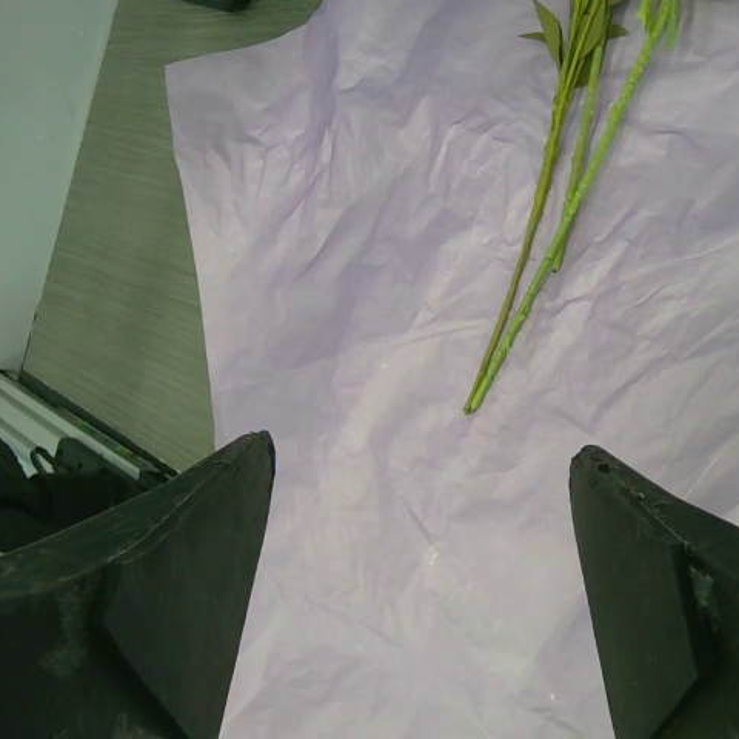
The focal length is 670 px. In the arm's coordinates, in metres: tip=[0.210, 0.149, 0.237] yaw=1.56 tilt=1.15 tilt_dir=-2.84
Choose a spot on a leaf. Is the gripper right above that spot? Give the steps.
Leaf: pixel (556, 42)
Going straight down, the gripper lands at: (680, 469)
Gap right in the picture ≈ -0.052 m
Gap up in the picture ≈ 0.246 m
Picture right, in the arm's axes = (cos(yaw), sin(yaw)) = (cos(1.56), sin(1.56)) = (0.011, 1.000)
Picture up, in the arm's axes = (-sin(yaw), cos(yaw)) = (-1.000, 0.011)
Move = gap right × picture right + gap up × picture up = -0.052 × (0.011, 1.000) + 0.246 × (-1.000, 0.011) = (-0.247, -0.049) m
Goal = tip + move = (0.210, 0.149) + (-0.247, -0.049) = (-0.037, 0.100) m
Distance to move = √((-0.247)² + (-0.049)²) = 0.252 m
Lined up (within 0.02 m)? 0.252 ≥ 0.02, so no
